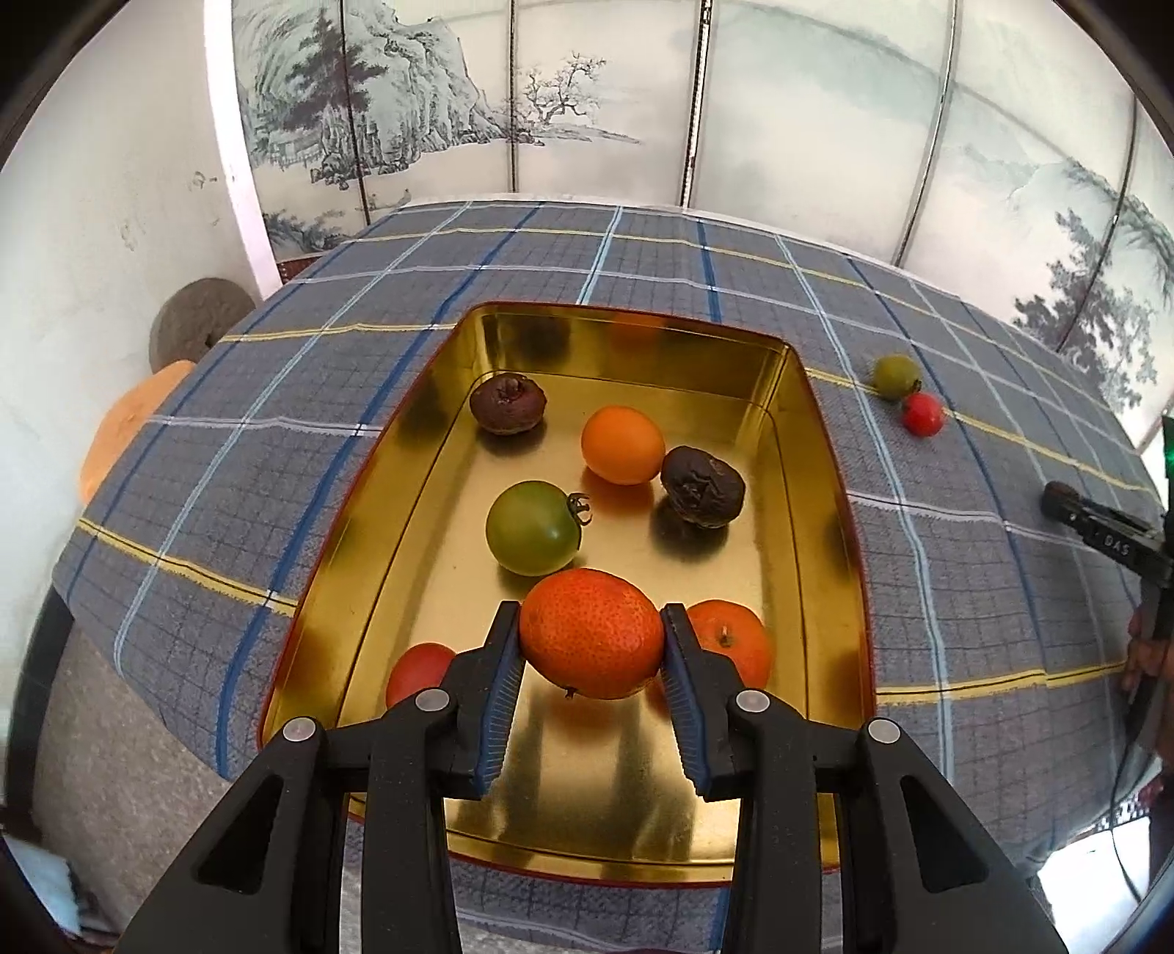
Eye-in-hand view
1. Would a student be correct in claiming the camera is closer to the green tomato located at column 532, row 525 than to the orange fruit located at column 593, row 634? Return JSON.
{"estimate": "no"}
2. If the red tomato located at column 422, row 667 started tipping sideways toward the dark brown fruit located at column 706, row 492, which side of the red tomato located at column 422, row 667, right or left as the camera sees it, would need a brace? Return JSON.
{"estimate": "right"}
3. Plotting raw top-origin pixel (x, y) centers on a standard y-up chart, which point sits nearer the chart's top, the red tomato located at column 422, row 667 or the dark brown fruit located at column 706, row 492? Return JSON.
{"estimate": "the red tomato"}
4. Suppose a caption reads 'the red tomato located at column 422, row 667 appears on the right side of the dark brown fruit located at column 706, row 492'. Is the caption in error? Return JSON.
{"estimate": "yes"}
